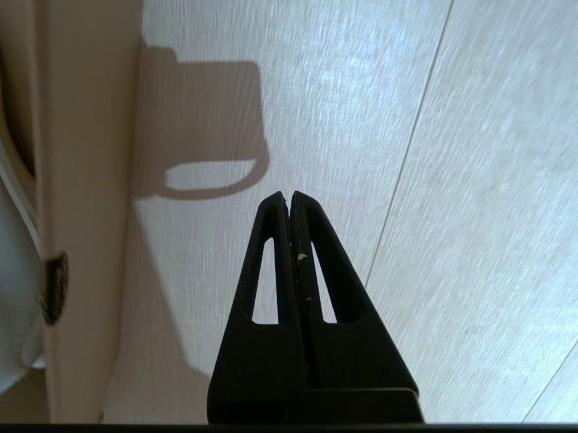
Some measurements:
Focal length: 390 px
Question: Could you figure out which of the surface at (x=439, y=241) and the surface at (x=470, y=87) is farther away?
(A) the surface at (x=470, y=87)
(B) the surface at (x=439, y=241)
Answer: B

